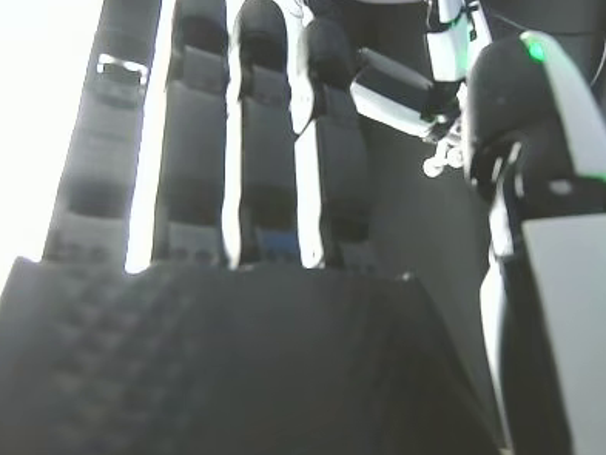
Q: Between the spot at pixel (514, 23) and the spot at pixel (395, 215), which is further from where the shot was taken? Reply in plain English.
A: The spot at pixel (395, 215) sits farther back.
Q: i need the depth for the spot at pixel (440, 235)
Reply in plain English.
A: About 118.2 cm from the camera.
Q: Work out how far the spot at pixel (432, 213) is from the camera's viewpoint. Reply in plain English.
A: Approximately 117.4 cm.
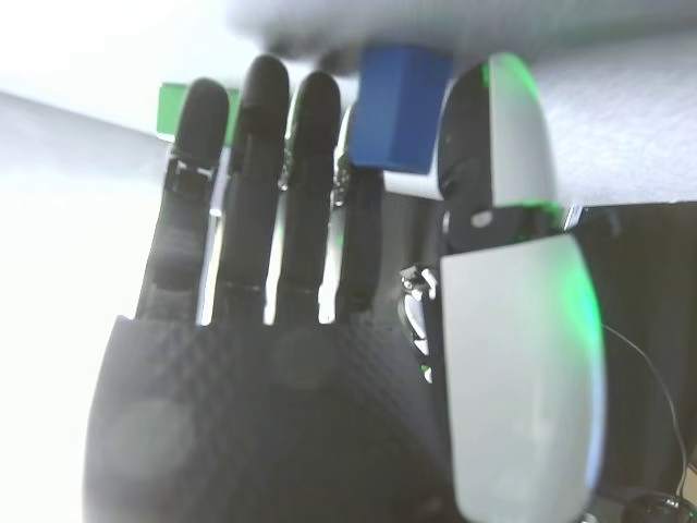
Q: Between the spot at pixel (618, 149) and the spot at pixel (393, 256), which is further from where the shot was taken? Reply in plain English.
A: The spot at pixel (393, 256) sits farther back.
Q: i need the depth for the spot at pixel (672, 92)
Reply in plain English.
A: About 11.1 cm from the camera.
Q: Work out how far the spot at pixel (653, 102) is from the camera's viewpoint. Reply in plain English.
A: Approximately 12.1 cm.
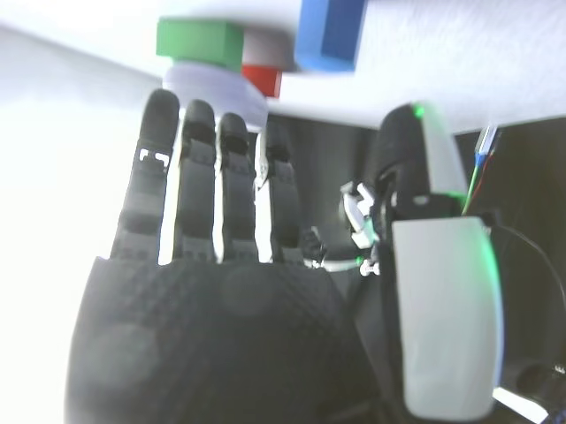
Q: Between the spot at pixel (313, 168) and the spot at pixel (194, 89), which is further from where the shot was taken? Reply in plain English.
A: The spot at pixel (313, 168) sits farther back.
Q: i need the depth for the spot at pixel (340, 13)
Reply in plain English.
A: About 12.5 cm from the camera.
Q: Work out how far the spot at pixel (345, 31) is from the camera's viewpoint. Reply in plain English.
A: Approximately 12.9 cm.
